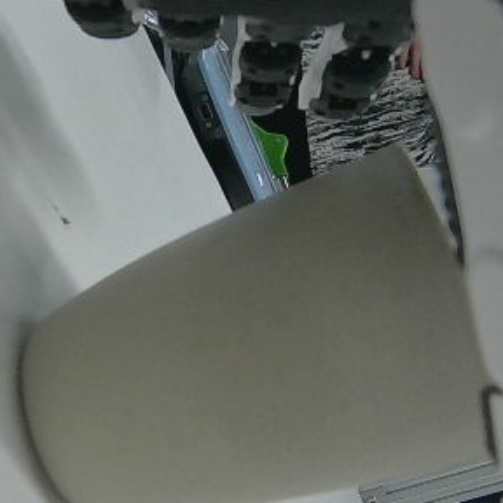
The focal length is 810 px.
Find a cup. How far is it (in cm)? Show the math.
Location: (271, 343)
Edges: (201, 230), (298, 496)
Apparent size = sqrt((298 - 201)^2 + (496 - 230)^2) = 283 px
Real size: about 6.3 cm
Distance = focal length * real size / apparent size = 810 * 6.3 / 283 = 18.0 cm
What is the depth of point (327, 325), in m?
0.161
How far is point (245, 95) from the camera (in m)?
0.155
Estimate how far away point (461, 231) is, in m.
0.096
